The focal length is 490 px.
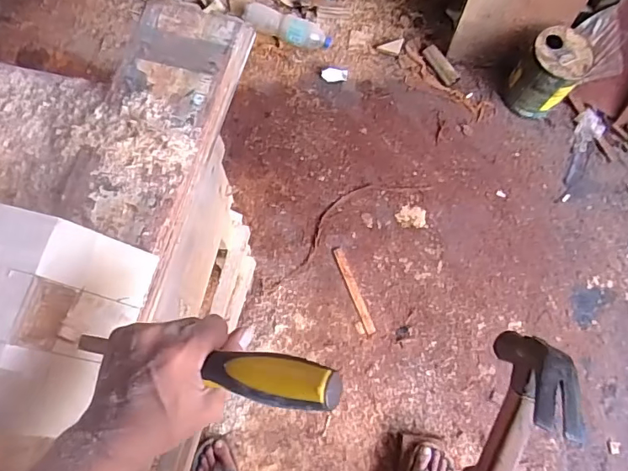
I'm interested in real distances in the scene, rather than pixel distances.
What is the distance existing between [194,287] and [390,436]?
83.0cm

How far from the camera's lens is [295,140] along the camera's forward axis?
1.47 meters

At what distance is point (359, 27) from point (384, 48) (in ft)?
0.38

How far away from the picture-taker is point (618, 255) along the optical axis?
56.83 inches

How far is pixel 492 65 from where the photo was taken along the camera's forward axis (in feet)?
5.16

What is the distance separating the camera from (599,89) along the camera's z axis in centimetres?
160.2

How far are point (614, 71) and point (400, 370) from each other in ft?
3.85

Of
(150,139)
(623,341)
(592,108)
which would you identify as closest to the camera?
(150,139)

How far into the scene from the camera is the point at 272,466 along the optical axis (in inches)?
47.06

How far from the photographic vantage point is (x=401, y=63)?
1.58m

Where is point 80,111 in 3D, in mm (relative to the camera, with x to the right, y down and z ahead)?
(-259, -138, 540)

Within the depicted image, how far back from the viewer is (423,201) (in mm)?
1436

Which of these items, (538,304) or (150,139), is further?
(538,304)

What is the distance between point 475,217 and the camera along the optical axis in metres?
1.43

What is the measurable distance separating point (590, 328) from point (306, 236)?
32.95 inches

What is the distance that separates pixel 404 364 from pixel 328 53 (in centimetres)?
99.3

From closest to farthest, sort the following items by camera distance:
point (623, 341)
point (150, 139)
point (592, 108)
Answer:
point (150, 139) → point (623, 341) → point (592, 108)

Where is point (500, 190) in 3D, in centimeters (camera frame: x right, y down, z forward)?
(55.9, -13.5, 146.0)

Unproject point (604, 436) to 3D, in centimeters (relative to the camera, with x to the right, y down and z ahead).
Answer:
(75.9, 52.6, 127.6)

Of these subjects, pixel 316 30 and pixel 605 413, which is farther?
pixel 316 30

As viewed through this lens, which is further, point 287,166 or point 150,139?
point 287,166

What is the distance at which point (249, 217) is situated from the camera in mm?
1393

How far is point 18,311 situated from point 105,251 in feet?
0.27
